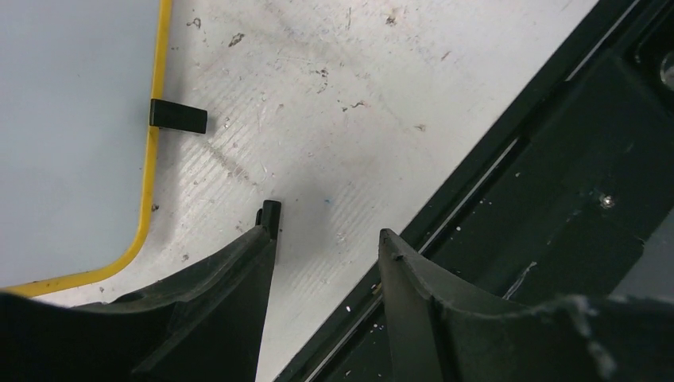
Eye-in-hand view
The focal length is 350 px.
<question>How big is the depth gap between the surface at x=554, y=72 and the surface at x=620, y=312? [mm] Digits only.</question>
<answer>207</answer>
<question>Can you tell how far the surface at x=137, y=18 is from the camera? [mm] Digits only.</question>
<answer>160</answer>
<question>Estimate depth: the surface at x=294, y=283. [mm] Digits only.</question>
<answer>219</answer>
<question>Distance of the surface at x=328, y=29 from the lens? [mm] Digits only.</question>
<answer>208</answer>
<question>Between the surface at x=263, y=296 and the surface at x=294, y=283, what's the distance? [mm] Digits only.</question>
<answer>89</answer>
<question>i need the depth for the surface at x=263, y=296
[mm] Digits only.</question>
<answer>132</answer>
